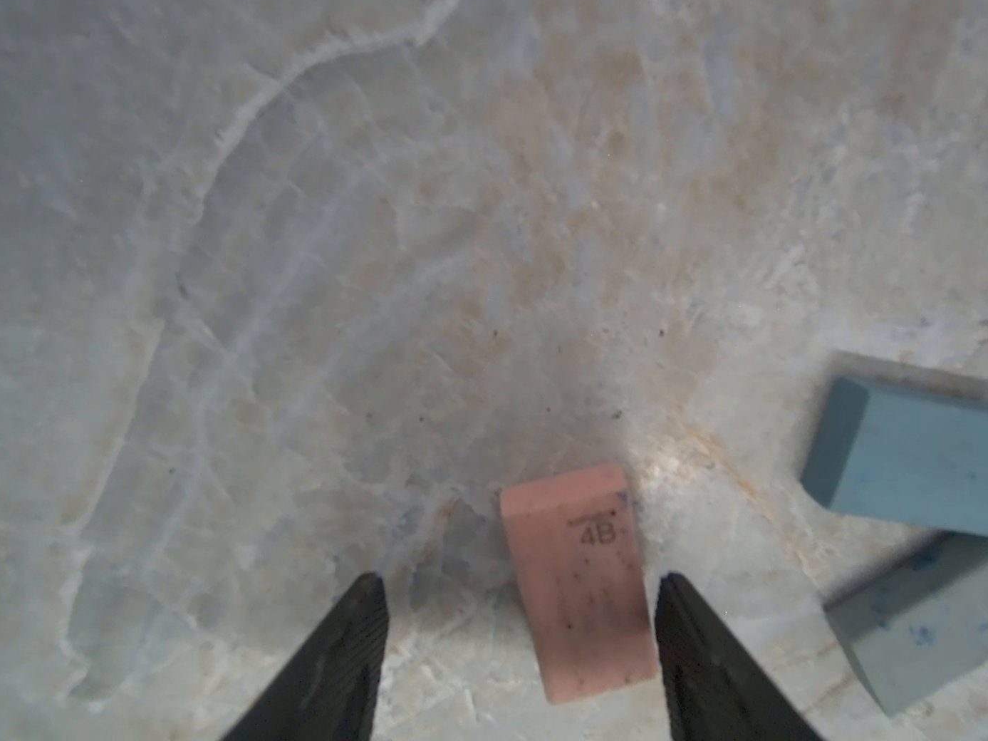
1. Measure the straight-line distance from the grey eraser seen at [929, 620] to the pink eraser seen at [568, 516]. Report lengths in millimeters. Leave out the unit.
84
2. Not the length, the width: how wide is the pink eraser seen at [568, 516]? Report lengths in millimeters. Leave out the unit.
24
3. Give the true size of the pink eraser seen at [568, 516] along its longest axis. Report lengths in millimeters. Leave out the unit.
45
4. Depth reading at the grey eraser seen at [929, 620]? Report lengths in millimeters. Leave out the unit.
103
